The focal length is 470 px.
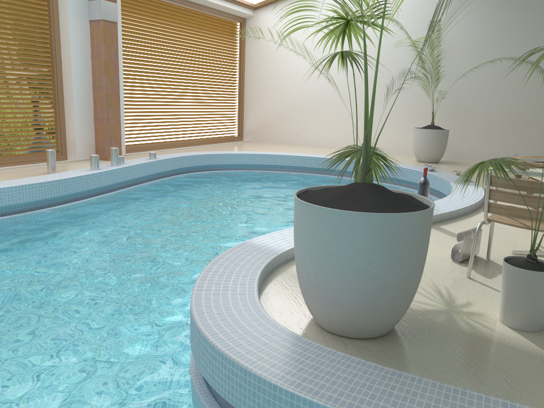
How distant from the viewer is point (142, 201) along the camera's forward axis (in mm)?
6072

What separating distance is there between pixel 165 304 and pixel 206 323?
41.2 inches

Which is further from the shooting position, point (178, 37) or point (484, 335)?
point (178, 37)

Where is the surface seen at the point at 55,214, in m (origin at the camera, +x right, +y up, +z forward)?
(-2.43, -0.12, 5.28)

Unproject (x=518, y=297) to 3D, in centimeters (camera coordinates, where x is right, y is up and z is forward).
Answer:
(122, -46, 234)

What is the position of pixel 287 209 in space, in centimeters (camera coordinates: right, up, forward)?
(20, -6, 595)

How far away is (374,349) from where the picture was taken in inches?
84.0

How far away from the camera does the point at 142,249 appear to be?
13.7 ft

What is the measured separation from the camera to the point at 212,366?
1997 mm

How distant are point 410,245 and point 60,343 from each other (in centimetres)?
193

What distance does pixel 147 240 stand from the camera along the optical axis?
445 cm

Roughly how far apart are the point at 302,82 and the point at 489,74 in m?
4.05

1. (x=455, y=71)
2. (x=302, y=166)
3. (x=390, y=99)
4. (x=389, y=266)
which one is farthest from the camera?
(x=390, y=99)

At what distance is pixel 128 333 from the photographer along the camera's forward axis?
107 inches

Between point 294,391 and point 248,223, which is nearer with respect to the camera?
point 294,391

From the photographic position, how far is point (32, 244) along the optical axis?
13.8ft

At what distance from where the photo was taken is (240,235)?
4729mm

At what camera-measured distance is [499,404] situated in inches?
64.7

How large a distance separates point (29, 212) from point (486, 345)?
488 cm

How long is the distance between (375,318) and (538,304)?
0.86 meters

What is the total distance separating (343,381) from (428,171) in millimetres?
6064

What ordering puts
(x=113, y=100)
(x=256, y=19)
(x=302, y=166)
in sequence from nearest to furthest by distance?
(x=113, y=100)
(x=302, y=166)
(x=256, y=19)

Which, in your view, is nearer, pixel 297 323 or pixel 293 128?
pixel 297 323
